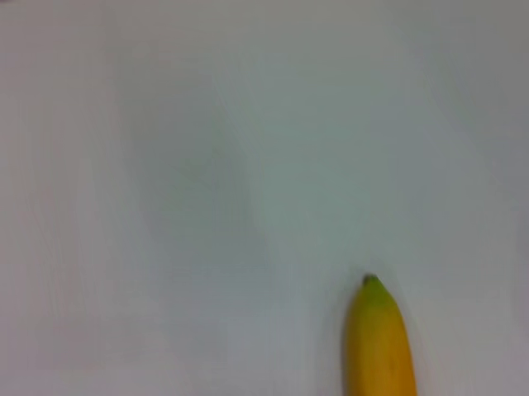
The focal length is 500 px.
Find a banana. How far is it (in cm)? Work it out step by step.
Location: (377, 362)
Edge pixels: (343, 334), (407, 334)
Apparent size = 407 - 343 = 64 px
Actual size ≈ 3.9 cm
Depth = focal length × actual size / apparent size = 500 × 3.9 / 64 = 30.5 cm
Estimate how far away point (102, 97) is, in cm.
41.2
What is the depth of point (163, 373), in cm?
31.2
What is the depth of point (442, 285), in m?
0.335
